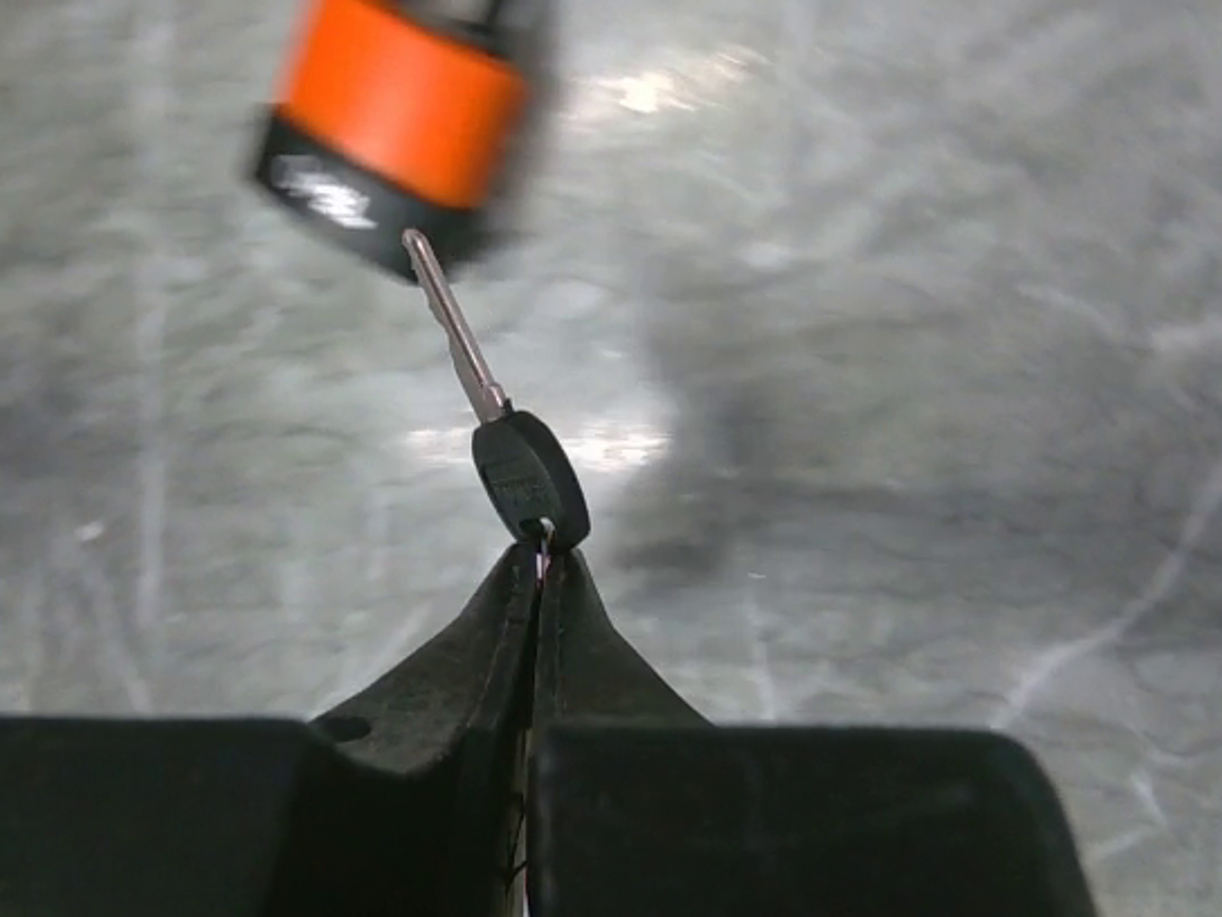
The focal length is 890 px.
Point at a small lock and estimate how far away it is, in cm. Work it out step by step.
Position in the image: (391, 120)
Edges: (299, 38), (517, 117)
Apparent span = √((517 - 299)² + (117 - 38)²) = 232 px
Real span ≈ 4.3 cm
Distance from the camera = focal length · real span / apparent span = 890 · 4.3 / 232 = 16.5 cm
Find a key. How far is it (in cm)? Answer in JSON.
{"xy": [526, 475], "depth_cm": 13.4}
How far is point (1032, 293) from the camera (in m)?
0.142
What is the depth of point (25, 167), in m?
0.230
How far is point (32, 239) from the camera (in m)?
0.237
